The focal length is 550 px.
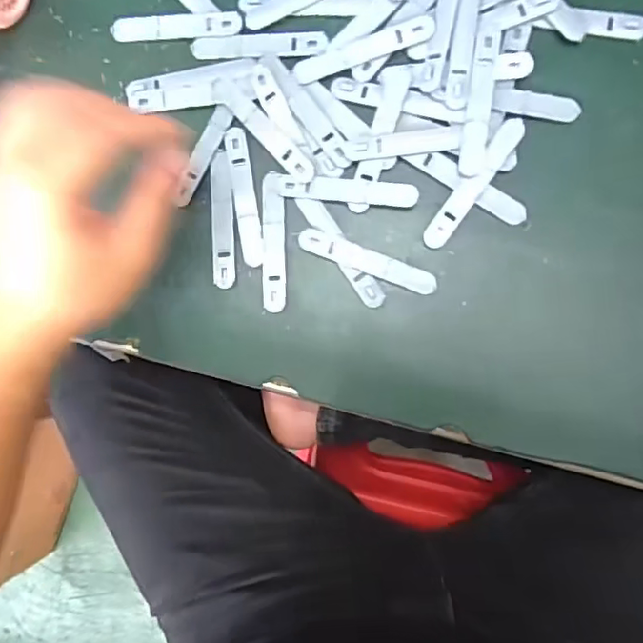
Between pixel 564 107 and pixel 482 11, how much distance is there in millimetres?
81

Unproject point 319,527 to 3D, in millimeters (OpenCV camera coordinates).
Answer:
(-2, 179, 477)

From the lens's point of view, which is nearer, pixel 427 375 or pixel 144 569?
pixel 427 375

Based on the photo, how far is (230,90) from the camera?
379mm

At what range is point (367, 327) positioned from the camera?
37.4 centimetres

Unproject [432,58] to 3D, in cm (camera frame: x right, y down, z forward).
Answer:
(7.2, -17.1, 36.3)

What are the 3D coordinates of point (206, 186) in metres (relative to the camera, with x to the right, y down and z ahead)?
(-0.081, -0.094, 0.383)

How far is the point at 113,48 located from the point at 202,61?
69 millimetres

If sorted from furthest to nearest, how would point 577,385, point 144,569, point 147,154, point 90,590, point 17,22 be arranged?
point 90,590 > point 144,569 > point 17,22 > point 577,385 > point 147,154

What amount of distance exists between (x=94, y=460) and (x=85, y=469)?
0.062ft

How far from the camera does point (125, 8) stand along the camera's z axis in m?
0.39

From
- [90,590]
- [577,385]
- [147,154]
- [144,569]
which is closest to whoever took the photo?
[147,154]

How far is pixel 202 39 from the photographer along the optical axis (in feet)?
1.26

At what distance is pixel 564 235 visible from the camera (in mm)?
365

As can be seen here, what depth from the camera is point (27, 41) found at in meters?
0.40

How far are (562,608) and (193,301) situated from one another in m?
0.38

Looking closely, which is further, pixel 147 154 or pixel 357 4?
pixel 357 4

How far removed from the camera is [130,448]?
51.6 cm

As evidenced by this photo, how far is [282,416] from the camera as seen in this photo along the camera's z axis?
59.0 cm

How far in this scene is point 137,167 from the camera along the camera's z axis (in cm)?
29.1

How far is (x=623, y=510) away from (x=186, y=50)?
49.0cm

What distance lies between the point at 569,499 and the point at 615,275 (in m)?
0.22

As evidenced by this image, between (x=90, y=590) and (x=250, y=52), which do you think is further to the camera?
(x=90, y=590)
